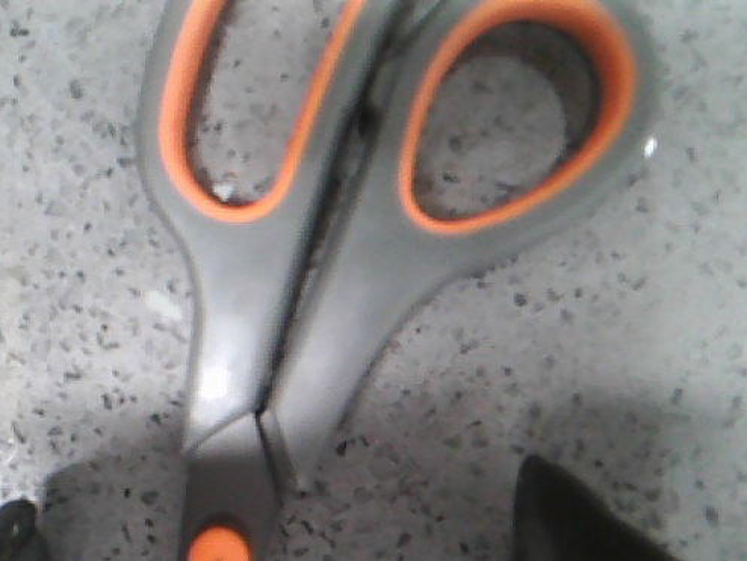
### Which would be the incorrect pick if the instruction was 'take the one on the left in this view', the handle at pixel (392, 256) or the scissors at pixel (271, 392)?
the handle

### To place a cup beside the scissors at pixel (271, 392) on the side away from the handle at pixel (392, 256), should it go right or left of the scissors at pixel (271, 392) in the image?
left

